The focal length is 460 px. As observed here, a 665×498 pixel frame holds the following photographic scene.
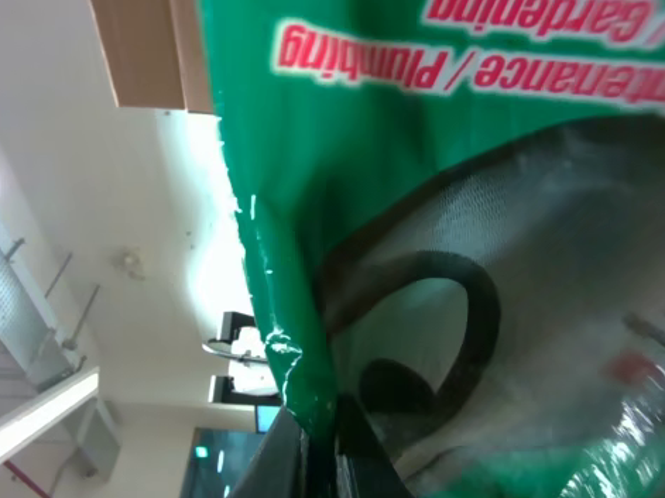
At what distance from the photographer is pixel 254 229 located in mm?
82

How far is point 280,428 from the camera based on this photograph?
0.245 feet

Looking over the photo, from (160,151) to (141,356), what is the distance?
1.881 m

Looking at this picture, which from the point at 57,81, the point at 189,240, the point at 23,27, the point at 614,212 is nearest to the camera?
the point at 614,212

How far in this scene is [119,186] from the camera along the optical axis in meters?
2.680

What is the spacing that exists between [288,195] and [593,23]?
0.208 ft

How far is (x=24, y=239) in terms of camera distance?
8.747ft

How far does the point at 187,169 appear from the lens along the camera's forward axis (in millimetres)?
2629

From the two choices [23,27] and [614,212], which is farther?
[23,27]

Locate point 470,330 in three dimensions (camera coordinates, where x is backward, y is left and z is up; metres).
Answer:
(-0.105, -0.031, -0.019)

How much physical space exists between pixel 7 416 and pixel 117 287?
45.51 inches

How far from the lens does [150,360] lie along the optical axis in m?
3.667

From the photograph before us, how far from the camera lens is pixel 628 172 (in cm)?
9.8

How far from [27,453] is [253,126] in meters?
3.645

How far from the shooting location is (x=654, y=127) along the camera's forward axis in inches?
3.67

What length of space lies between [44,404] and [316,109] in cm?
299.3

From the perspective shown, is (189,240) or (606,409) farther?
(189,240)

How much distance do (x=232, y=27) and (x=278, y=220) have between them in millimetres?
34

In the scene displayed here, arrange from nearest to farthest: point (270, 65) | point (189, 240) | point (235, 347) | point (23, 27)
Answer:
1. point (270, 65)
2. point (235, 347)
3. point (23, 27)
4. point (189, 240)

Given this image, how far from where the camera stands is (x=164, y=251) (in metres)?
3.025

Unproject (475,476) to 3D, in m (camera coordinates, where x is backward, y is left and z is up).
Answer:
(-0.109, -0.034, -0.054)

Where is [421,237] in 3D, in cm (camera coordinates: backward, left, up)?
(-9.5, -1.8, 0.2)

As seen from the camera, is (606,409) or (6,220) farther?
(6,220)
